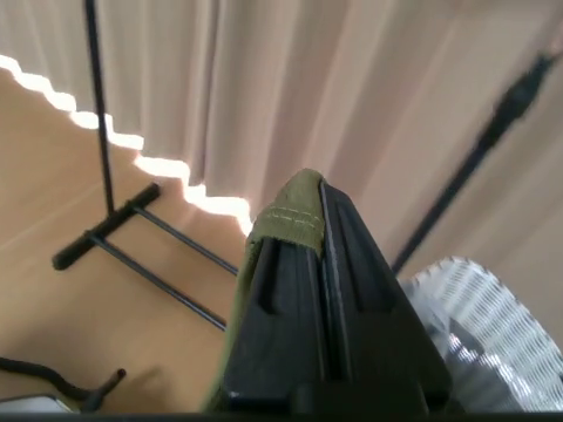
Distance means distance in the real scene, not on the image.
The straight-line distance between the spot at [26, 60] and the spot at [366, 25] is 1168 mm.
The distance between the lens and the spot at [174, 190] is 1240 mm.
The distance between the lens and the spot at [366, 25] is 729 mm.
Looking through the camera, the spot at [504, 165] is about 781 mm away.
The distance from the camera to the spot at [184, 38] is 923 mm.
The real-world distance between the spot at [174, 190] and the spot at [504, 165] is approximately 931 mm.
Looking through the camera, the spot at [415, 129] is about 806 mm away.
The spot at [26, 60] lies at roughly 1277 mm from the camera.
